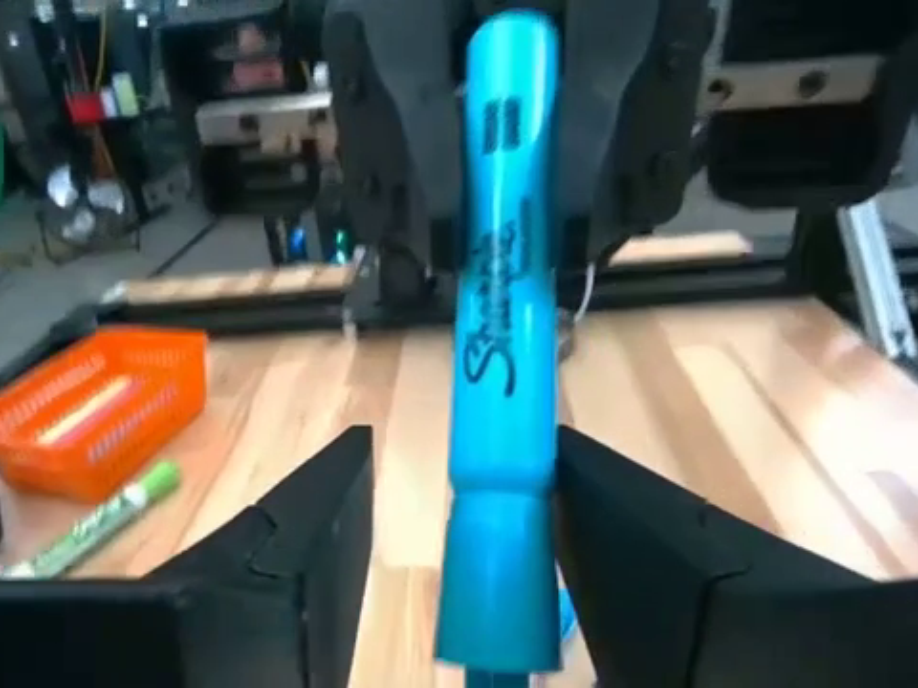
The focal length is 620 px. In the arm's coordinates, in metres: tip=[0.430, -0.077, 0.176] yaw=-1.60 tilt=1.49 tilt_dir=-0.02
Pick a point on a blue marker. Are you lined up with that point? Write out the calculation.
Blue marker: at (498, 633)
Spot straight below the gripper: (462, 457)
Offset right in the image ≈ 0.001 m
Offset up in the image ≈ -0.032 m
Image right, in the arm's axes = (cos(yaw), sin(yaw)) = (cos(-1.60), sin(-1.60)) = (-0.029, -1.000)
Image up, in the arm's axes = (-sin(yaw), cos(yaw)) = (1.000, -0.029)
Move = offset right * image right + offset up * image up = 0.001 * (-0.029, -1.000) + (-0.032) * (1.000, -0.029) = (-0.032, 0.000) m
New position = tip + move = (0.430, -0.077) + (-0.032, 0.000) = (0.398, -0.077) m
Distance to move = sqrt((-0.032)^2 + 0.000^2) = 0.032 m
Lined up (within 0.02 m)? 0.032 >= 0.02, so no
